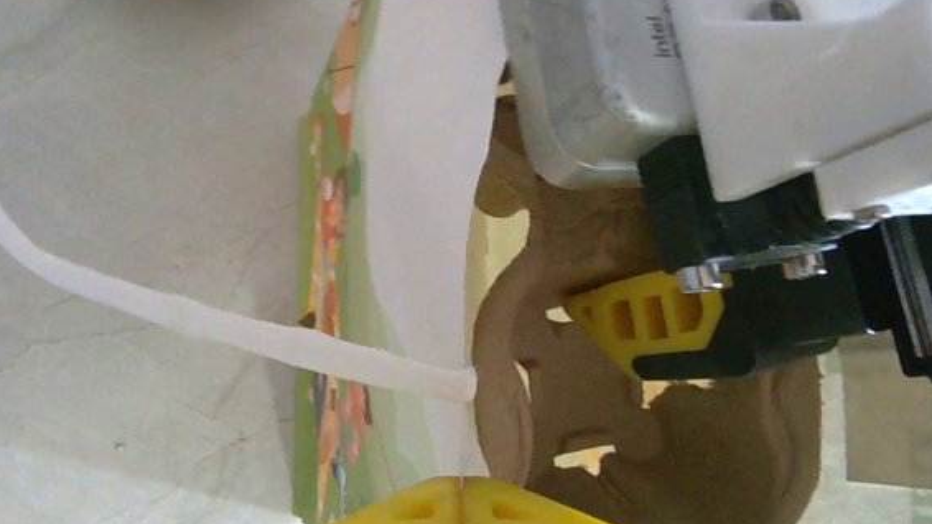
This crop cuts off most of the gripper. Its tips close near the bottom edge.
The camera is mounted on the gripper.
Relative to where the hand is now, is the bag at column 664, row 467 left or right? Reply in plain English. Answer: The side of the gripper that the bag at column 664, row 467 is on is the right.
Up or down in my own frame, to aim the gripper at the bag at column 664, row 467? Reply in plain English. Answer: To aim directly at the bag at column 664, row 467, the end effector must shift, in its own frame, down.
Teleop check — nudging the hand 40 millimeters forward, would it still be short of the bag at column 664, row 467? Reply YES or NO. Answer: YES
